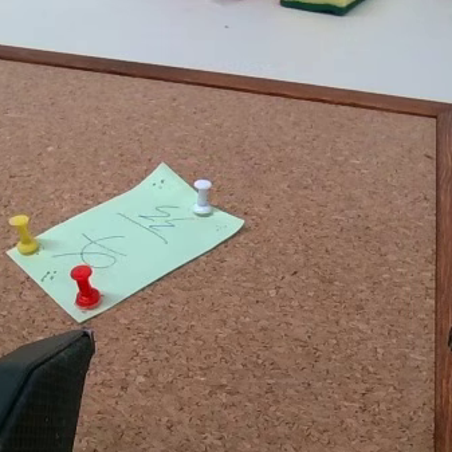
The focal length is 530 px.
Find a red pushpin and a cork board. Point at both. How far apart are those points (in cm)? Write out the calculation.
Red pushpin: pixel (87, 298), depth ≈ 17.2 cm
Cork board: pixel (258, 439), depth ≈ 13.8 cm
Difference across the image ≈ 6.4 cm
Depth difference = 17.2 - 13.8 = 3.4 cm
Total distance = sqrt(difference across the image^2 + depth difference^2) = sqrt(6.4^2 + 3.4^2) = 7.2 cm
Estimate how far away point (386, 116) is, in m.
0.29
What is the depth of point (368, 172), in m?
0.24
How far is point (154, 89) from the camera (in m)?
0.30
